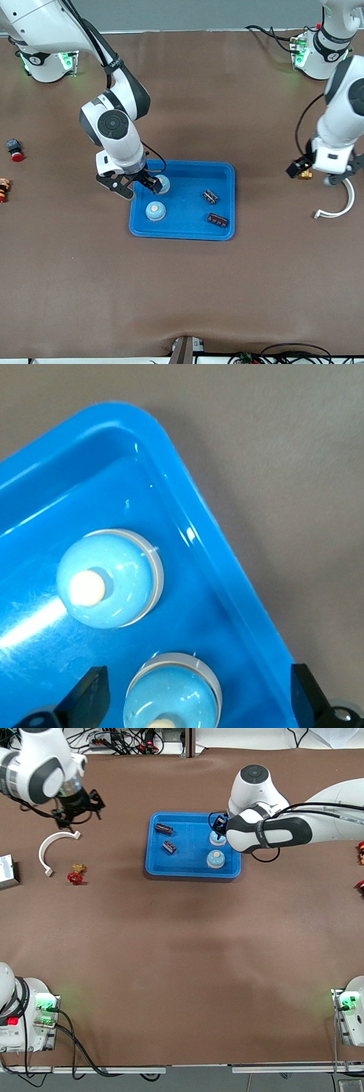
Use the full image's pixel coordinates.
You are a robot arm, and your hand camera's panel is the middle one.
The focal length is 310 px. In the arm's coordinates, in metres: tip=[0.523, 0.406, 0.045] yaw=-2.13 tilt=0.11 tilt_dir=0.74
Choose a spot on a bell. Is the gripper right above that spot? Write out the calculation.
Bell: at (172, 700)
Where the gripper would land: (210, 639)
Error right in the image ≈ -0.019 m
Error up in the image ≈ -0.025 m
Image right, in the arm's axes = (cos(yaw), sin(yaw)) = (cos(-2.13), sin(-2.13)) = (-0.531, -0.848)
Image up, in the arm's axes = (-sin(yaw), cos(yaw)) = (0.848, -0.531)
Move = error right × image right + error up × image up = -0.019 × (-0.531, -0.848) + (-0.025) × (0.848, -0.531) = (-0.011, 0.029) m
Target = tip + move = (0.523, 0.406) + (-0.011, 0.029) = (0.512, 0.435) m
Length of the move = √((-0.011)² + 0.029²) = 0.031 m
Lined up (within 0.02 m)? 0.031 ≥ 0.02, so no
